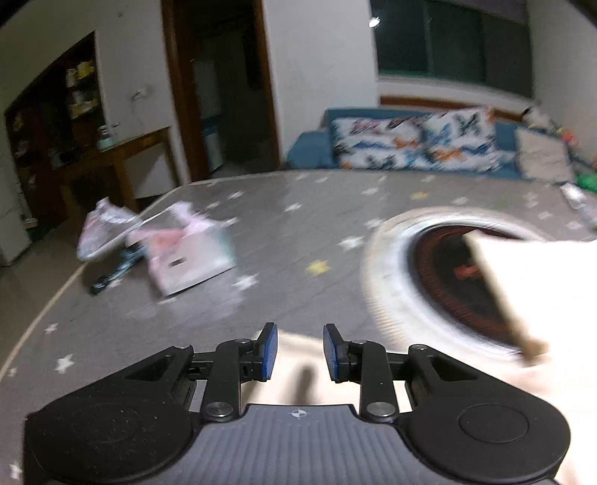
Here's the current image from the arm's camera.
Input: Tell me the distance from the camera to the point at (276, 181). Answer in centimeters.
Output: 51.8
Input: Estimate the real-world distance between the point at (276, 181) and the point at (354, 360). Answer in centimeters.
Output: 46.5
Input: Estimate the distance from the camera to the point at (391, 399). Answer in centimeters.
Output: 6.4
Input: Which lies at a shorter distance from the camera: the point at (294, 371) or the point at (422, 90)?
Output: point at (294, 371)
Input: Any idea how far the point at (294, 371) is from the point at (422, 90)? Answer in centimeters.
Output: 259.3
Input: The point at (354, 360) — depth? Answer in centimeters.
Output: 10.1
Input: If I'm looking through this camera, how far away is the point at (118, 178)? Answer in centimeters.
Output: 154.0
